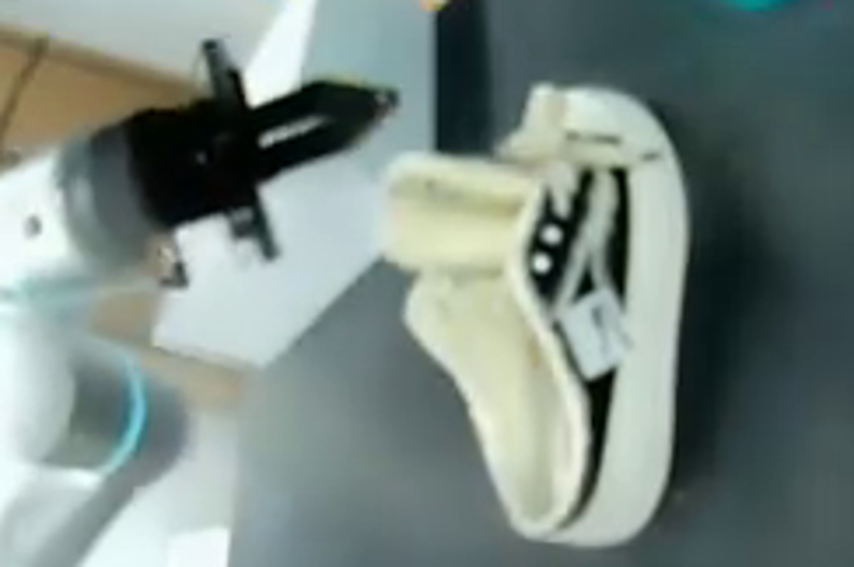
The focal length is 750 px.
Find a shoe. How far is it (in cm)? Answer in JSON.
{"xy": [558, 323], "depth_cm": 33.4}
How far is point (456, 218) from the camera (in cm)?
37.8
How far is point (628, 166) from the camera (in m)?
0.371
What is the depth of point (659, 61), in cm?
42.7
